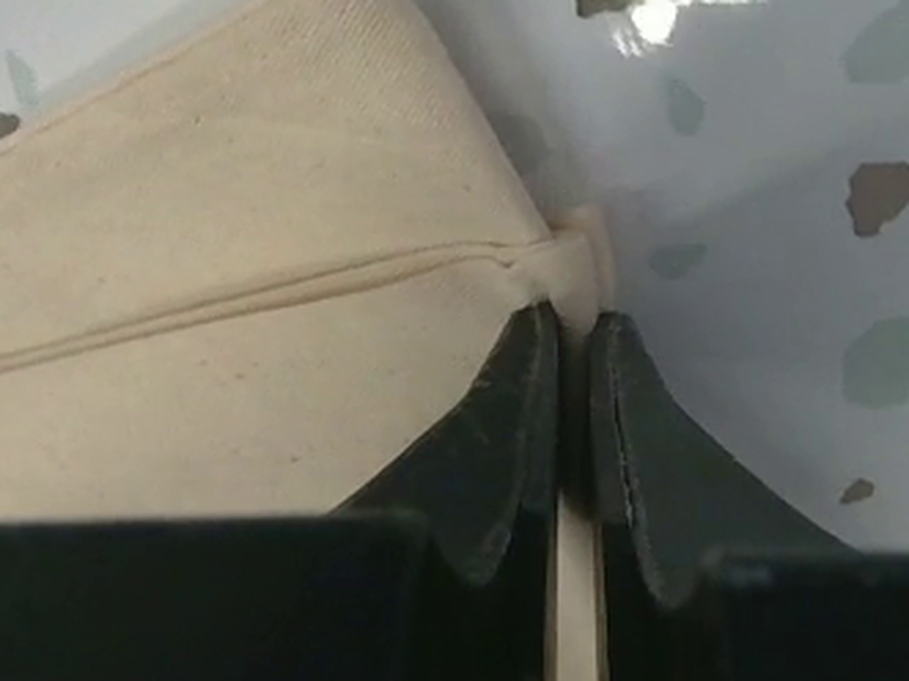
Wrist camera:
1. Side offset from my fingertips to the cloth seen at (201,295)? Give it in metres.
0.056 left
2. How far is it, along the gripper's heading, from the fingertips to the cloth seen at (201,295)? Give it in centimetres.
1.1
